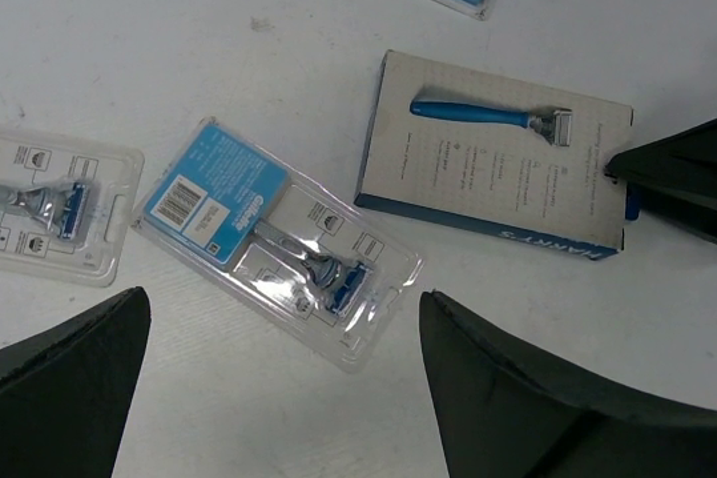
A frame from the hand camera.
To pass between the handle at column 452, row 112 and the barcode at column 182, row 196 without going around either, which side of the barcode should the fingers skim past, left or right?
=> right
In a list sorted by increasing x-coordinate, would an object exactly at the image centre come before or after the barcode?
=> after
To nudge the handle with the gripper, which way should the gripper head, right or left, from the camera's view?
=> right
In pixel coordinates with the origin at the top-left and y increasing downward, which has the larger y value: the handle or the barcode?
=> the barcode
